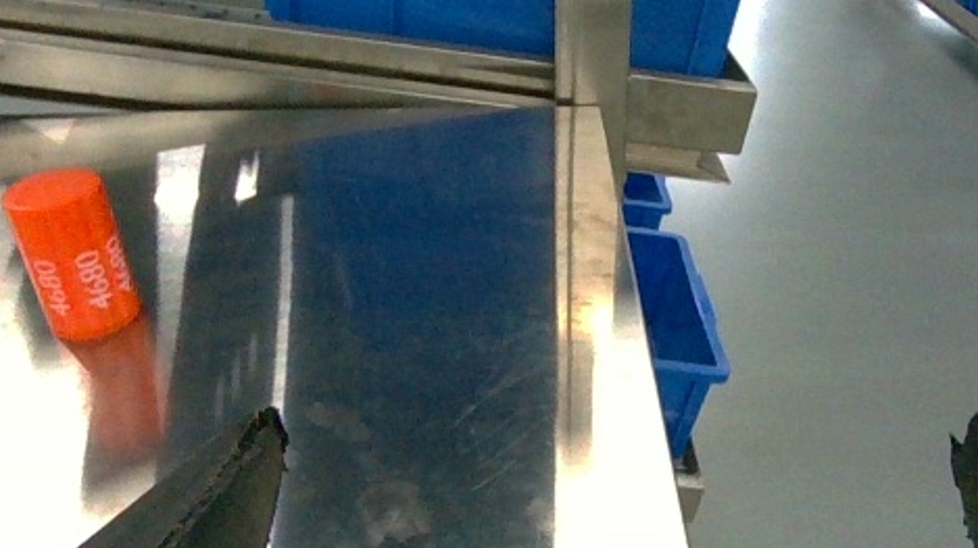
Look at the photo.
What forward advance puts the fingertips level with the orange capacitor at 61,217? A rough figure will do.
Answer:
29 cm more.
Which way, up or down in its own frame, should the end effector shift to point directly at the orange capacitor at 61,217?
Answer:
Shift down.
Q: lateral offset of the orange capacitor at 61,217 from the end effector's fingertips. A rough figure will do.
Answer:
26 cm to the left or so.
